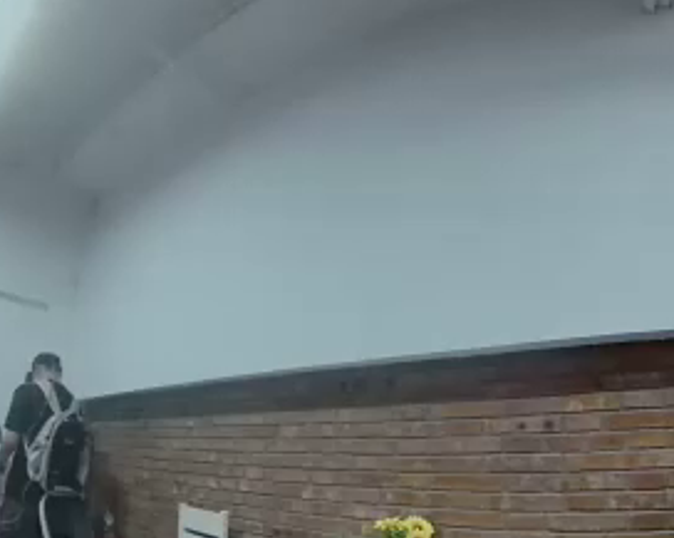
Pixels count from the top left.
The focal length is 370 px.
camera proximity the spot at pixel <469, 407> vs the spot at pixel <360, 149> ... the spot at pixel <469, 407>
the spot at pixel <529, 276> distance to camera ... 3.3 feet
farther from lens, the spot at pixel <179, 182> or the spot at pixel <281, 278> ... the spot at pixel <179, 182>
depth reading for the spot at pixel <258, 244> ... 5.7 feet
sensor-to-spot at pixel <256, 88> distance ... 7.8 feet
